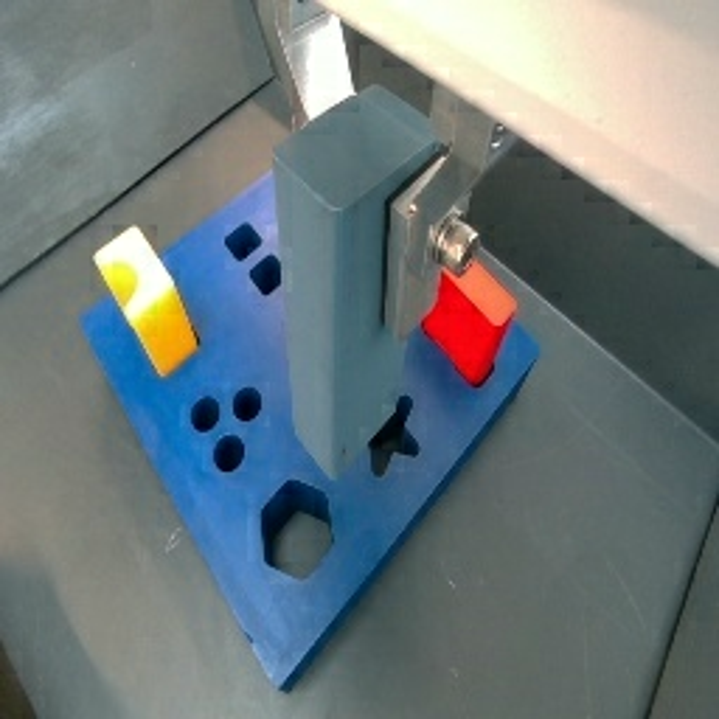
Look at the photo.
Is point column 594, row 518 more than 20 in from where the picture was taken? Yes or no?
no
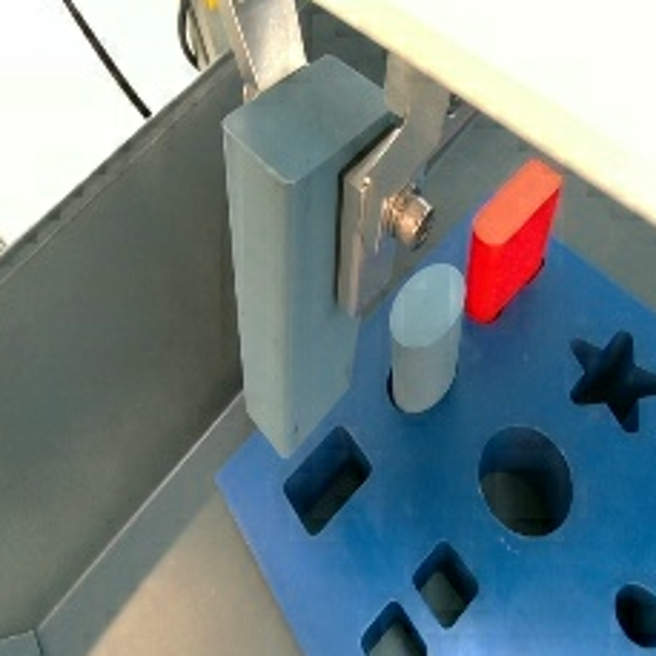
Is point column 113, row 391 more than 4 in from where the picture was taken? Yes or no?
yes
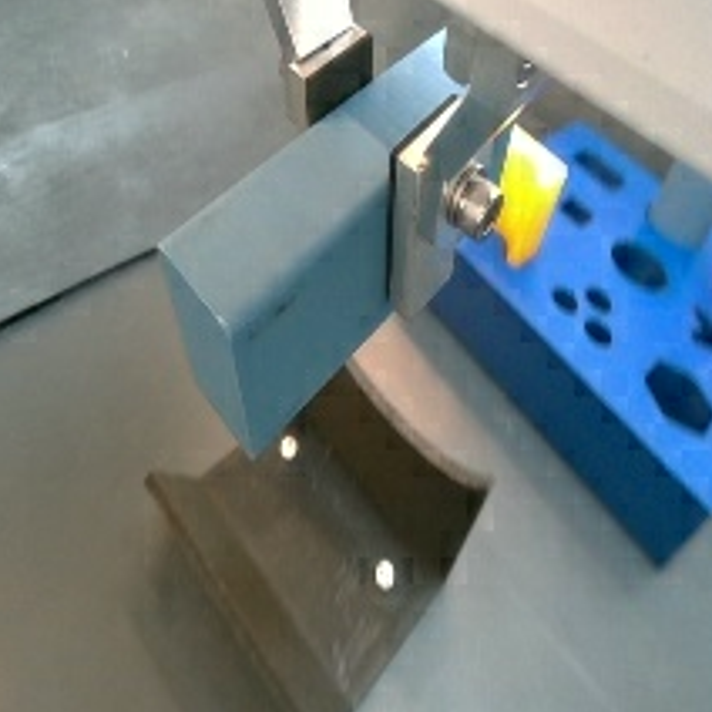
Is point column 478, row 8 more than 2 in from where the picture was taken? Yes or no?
yes
